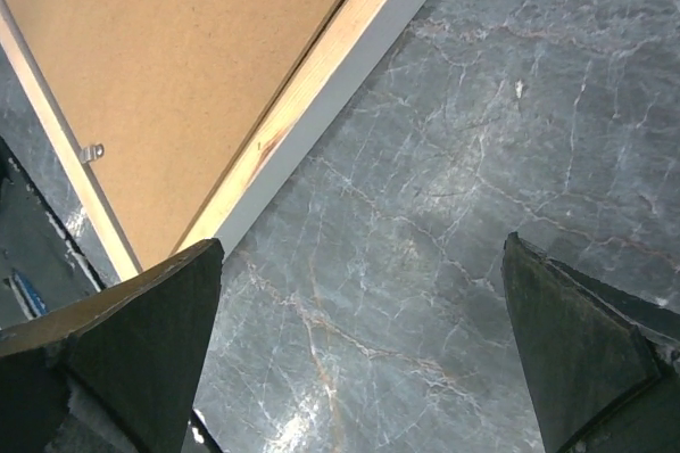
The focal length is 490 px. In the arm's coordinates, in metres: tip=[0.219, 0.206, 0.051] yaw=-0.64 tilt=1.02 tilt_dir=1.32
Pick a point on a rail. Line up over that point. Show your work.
Rail: pixel (329, 71)
Spot straight below the gripper: (423, 238)
Error right in the image ≈ -0.029 m
Error up in the image ≈ 0.064 m
Image right, in the arm's axes = (cos(yaw), sin(yaw)) = (cos(-0.64), sin(-0.64)) = (0.802, -0.597)
Image up, in the arm's axes = (-sin(yaw), cos(yaw)) = (0.597, 0.802)
Move = error right * image right + error up * image up = -0.029 * (0.802, -0.597) + 0.064 * (0.597, 0.802) = (0.015, 0.069) m
Target = tip + move = (0.219, 0.206) + (0.015, 0.069) = (0.234, 0.275) m
Length of the move = sqrt(0.015^2 + 0.069^2) = 0.071 m
Already lined up (within 0.02 m)? 0.071 >= 0.02, so no
